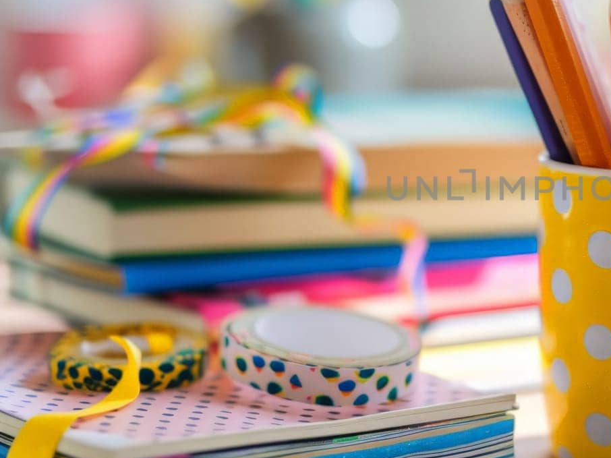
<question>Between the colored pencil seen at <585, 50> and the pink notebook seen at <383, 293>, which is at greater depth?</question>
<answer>pink notebook</answer>
